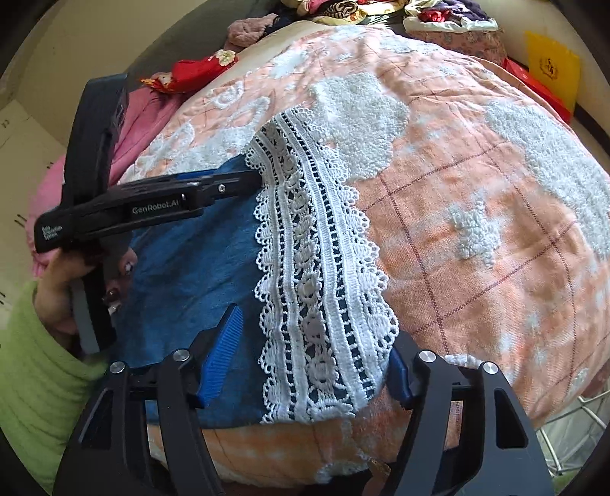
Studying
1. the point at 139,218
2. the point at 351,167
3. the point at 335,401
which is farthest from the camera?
the point at 351,167

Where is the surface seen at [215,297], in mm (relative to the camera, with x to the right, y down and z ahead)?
(-57, 31, 145)

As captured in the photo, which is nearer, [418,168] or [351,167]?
[418,168]

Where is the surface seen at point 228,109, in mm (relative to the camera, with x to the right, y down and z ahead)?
(-132, -252, 349)

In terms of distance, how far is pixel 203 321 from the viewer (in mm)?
143

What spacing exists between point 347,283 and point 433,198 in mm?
72

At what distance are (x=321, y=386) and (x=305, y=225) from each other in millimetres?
81

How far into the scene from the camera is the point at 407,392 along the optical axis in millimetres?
61

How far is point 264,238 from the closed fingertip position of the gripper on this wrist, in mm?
52

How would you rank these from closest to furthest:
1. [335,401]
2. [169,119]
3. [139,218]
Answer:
[335,401], [139,218], [169,119]

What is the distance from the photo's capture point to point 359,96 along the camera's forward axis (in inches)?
7.23

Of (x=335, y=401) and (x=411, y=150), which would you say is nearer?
(x=335, y=401)

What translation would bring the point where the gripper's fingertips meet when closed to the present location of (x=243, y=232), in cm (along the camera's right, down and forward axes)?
(-4.1, -4.9, 2.6)

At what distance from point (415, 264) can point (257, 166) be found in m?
0.134

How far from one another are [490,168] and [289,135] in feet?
0.455

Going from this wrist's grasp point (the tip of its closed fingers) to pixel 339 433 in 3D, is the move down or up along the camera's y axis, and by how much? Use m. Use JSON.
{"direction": "down", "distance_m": 0.058}

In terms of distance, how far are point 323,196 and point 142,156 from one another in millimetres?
636

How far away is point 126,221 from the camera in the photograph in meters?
0.100

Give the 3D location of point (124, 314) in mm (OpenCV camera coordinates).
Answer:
(-189, 68, 189)

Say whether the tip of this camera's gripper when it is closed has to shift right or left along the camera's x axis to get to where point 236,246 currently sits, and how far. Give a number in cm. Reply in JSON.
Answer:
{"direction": "left", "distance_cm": 4.6}

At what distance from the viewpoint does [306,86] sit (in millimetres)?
246

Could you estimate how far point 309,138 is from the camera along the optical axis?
0.488ft

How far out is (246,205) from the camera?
16.5 cm

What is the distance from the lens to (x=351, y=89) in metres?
0.195

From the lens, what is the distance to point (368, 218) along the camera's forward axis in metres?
0.129

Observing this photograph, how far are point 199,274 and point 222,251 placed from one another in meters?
0.027

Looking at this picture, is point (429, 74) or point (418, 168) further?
point (429, 74)
